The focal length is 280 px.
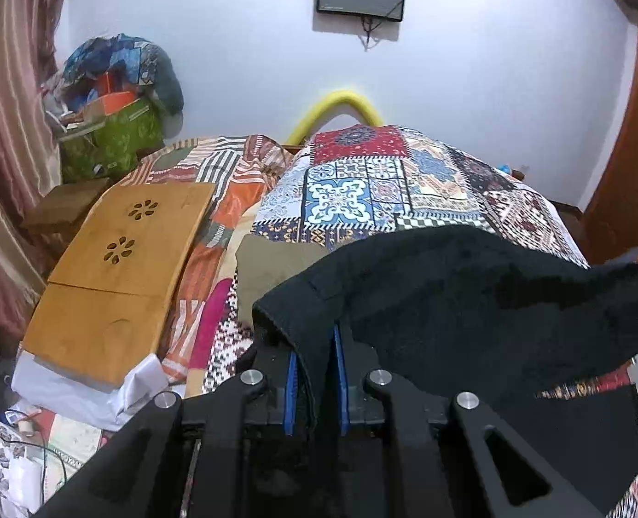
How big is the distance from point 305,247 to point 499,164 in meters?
1.703

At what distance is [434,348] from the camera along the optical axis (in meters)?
0.150

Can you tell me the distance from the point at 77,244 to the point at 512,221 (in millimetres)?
966

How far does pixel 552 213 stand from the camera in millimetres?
540

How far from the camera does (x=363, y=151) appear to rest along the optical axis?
2.089 feet

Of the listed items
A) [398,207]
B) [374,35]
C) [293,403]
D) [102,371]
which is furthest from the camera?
[374,35]

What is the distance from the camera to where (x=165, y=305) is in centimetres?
41.2

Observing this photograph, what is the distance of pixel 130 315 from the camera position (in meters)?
0.386

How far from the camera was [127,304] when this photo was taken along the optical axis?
1.305ft

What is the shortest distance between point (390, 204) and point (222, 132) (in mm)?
1223

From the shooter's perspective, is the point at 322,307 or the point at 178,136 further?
the point at 178,136

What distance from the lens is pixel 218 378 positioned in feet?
0.962

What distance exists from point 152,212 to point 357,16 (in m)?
1.237

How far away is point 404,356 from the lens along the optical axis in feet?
0.485

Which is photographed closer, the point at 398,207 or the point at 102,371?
the point at 102,371

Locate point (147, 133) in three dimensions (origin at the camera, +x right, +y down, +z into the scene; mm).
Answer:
(-874, -637, 1158)

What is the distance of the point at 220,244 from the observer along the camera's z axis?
2.002ft

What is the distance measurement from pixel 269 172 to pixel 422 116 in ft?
3.276

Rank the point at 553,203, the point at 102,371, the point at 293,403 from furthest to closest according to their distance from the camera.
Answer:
1. the point at 553,203
2. the point at 102,371
3. the point at 293,403

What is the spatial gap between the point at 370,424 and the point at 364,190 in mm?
538

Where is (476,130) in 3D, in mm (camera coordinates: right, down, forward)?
(923, -744, 1354)

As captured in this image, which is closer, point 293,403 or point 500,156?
point 293,403

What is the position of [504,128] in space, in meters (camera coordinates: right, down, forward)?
(1.123, -0.782, 1.317)
